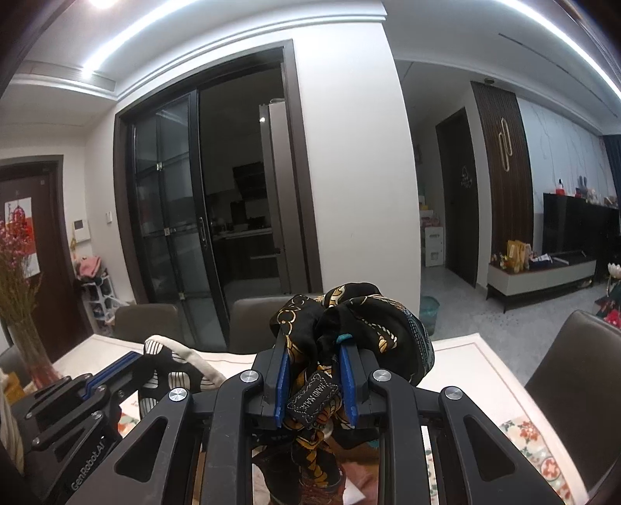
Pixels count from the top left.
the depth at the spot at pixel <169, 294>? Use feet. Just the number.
5.5

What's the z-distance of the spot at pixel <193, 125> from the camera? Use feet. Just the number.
4.2

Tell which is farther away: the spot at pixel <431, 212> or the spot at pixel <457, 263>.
spot at pixel <431, 212>

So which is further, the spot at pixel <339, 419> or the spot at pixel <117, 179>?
spot at pixel <117, 179>

